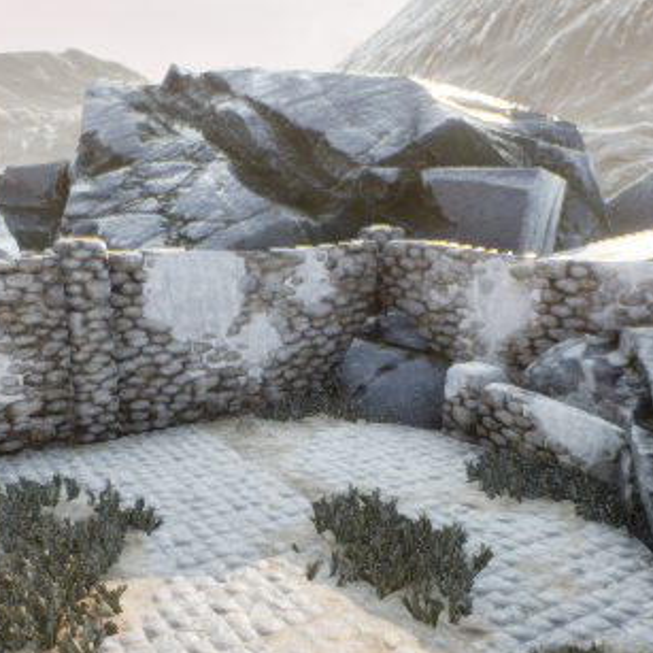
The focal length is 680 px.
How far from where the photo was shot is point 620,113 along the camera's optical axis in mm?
53901

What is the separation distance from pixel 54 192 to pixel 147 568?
16.3 m

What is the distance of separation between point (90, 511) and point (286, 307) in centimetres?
564

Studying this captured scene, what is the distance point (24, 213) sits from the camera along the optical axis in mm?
21180

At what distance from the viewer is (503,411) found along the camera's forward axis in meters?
10.9

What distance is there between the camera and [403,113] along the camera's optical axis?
59.1 ft

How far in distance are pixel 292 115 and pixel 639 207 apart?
954cm

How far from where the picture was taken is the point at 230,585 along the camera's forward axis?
682cm

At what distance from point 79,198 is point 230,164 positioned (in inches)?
152

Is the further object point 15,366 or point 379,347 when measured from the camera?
point 379,347

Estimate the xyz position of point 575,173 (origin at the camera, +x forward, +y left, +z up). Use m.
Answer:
(19.24, -6.21, 3.73)

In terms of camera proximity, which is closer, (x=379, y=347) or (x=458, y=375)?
(x=458, y=375)

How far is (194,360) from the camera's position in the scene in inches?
464

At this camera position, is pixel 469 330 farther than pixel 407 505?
Yes

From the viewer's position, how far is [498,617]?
6549mm

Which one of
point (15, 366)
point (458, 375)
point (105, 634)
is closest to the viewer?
point (105, 634)

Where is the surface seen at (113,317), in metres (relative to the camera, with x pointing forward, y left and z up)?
(10.83, 3.47, 0.12)

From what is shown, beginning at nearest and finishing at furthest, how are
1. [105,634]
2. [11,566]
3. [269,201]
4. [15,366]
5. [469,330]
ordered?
[105,634] < [11,566] < [15,366] < [469,330] < [269,201]

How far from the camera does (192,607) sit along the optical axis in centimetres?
639

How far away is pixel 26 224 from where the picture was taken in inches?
833

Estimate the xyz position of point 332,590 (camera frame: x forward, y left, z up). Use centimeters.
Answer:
(685, -6, -277)

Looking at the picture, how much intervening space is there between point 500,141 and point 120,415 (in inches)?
475

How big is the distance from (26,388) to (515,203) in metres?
10.2
